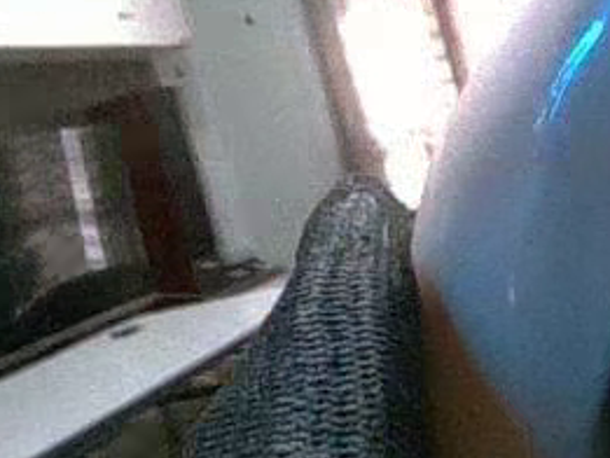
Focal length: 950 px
How far is the point at (513,26) located from the point at (501,220), in mm?
Answer:
17
How far is the point at (426,230) located from the point at (377,302), in mm?
Answer:
9
How far is the point at (552,103) located from the point at (454,171), in mm?
Answer:
11
Depth to the point at (454,171), please. Report lengths in mm.
Answer:
80
